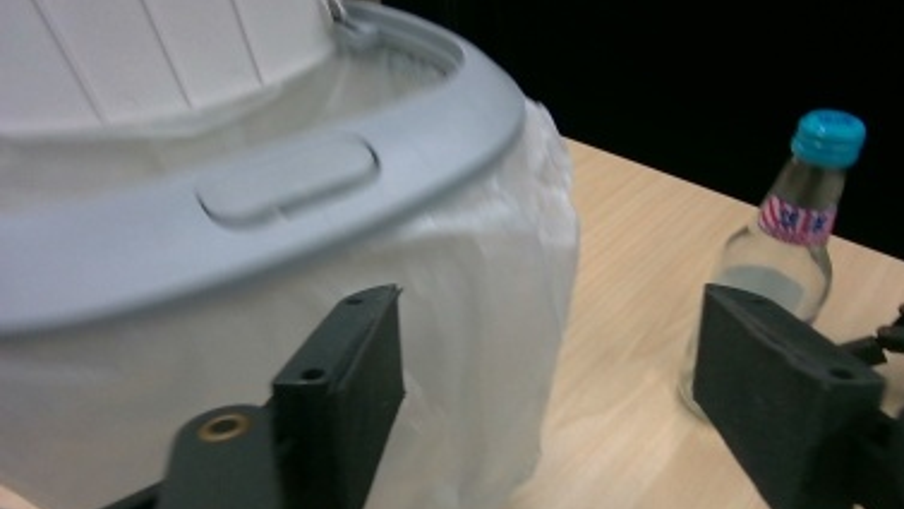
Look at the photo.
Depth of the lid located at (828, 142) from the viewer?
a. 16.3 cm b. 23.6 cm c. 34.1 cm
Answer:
b
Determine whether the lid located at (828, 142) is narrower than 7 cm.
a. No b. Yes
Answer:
b
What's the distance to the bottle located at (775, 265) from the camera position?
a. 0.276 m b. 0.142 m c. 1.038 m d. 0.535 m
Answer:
a
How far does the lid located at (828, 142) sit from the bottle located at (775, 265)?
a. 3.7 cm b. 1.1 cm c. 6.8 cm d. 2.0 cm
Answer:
c
